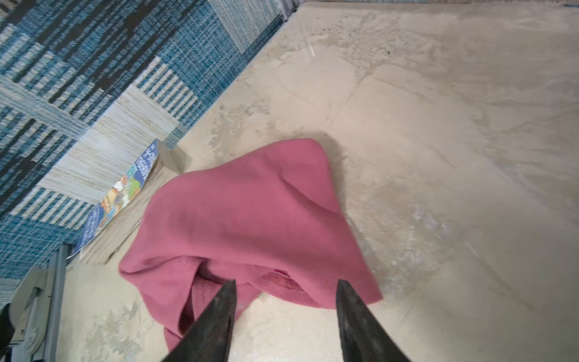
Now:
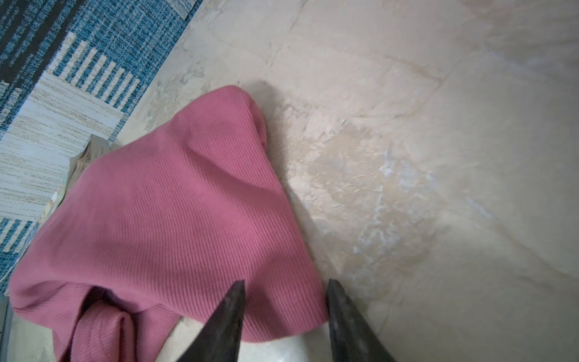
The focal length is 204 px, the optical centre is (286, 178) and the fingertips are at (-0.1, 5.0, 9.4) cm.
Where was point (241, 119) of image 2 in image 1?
[320, 165]
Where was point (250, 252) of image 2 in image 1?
[329, 255]
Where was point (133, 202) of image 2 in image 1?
[242, 209]
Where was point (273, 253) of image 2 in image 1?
[344, 258]
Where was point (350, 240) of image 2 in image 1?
[391, 256]
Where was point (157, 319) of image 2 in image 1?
[243, 293]
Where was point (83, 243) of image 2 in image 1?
[210, 233]
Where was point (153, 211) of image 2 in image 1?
[257, 217]
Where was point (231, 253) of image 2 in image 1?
[315, 254]
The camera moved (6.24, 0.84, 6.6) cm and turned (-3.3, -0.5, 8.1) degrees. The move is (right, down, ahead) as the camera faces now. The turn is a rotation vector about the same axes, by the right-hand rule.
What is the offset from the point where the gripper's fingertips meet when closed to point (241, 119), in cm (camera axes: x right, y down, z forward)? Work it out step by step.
In image 1: (320, 165)
Lens distortion: small
Without the rotation = (320, 165) rotated by (3.3, 0.5, -8.1) degrees = (319, 148)
Disparity in x = 319 - 241 = 78 px
Pixels from centre = 319 - 286 = 33 px
Depth = (focal length · move right - pixels from centre · move ahead) / disparity = (204 · 6.24 - 33 · 6.6) / 78 = (1272.96 - 217.8) / 78 = 1055.16 / 78 = 13.5 cm
Right of the camera ≈ -3.0 cm
Down from the camera ≈ -3.7 cm
From the fingertips = (right, down, depth) - fingertips = (-3.0, -3.7, 13.5) - (-0.1, 5.0, 9.4) = (-2.9, -8.7, 4.1) cm
Between the fingers? no
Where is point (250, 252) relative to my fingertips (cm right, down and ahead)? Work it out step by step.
In image 1: (329, 255)
Lens distortion: small
Without the rotation = (329, 255) rotated by (3.3, 0.5, -8.1) degrees = (339, 235)
Disparity in x = 339 - 250 = 89 px
Pixels from centre = 339 - 286 = 53 px
Depth = (focal length · move right - pixels from centre · move ahead) / disparity = (204 · 6.24 - 53 · 6.6) / 89 = (1272.96 - 349.8) / 89 = 923.16 / 89 = 10.4 cm
Right of the camera ≈ -1.8 cm
Down from the camera ≈ 3.5 cm
From the fingertips = (right, down, depth) - fingertips = (-1.8, 3.5, 10.4) - (-0.1, 5.0, 9.4) = (-1.7, -1.5, 1.0) cm
Between the fingers? maybe
